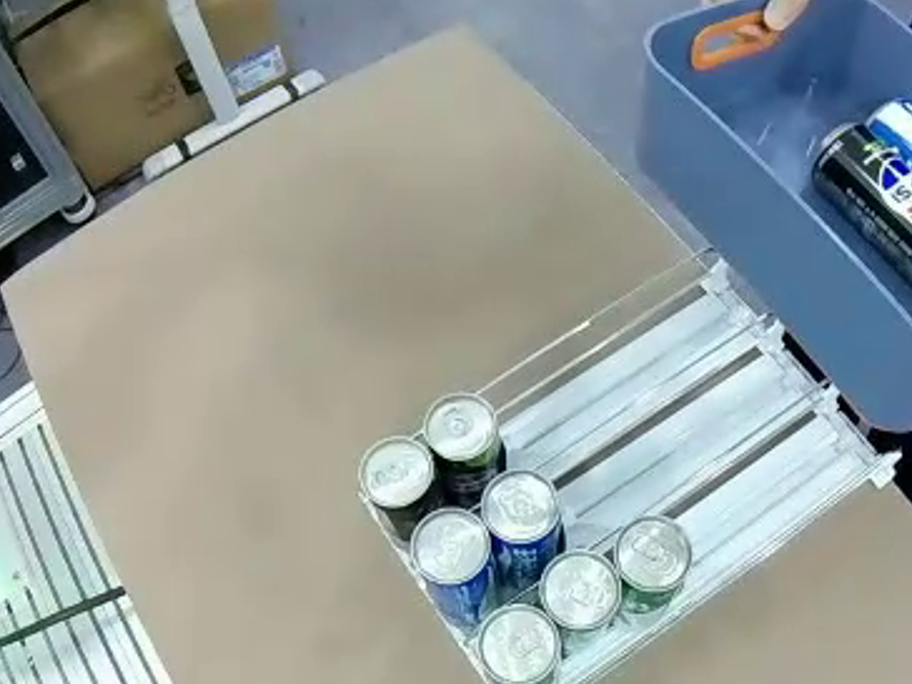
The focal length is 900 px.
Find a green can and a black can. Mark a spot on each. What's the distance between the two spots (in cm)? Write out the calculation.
Green can: at (652, 552), depth ≈ 57.6 cm
Black can: at (865, 176), depth ≈ 49.5 cm
Offset across the image ≈ 25.8 cm
Depth offset = 57.6 - 49.5 = 8.1 cm
Distance = √(offset across the image² + depth offset²) = √(25.8² + 8.1²) = 27.0 cm
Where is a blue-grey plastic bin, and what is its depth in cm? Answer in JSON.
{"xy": [760, 209], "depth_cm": 48.4}
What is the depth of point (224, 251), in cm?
84.2
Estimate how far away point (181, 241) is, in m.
0.849
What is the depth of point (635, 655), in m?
0.692
